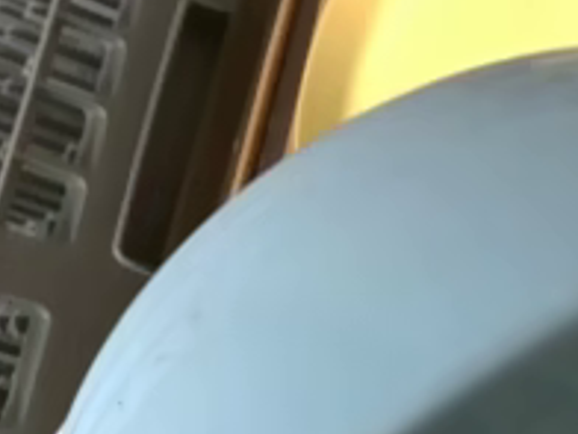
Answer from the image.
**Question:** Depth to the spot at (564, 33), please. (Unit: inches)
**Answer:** about 11.9 inches

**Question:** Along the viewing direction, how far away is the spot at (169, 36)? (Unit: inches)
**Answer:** about 20.2 inches

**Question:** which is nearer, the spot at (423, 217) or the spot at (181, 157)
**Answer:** the spot at (423, 217)

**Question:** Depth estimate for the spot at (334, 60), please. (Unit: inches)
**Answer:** about 15.3 inches

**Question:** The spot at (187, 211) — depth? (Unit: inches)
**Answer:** about 19.6 inches

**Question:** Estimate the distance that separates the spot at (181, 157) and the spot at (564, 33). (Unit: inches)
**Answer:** about 9.7 inches

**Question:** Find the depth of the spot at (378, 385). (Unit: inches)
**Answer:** about 2.5 inches

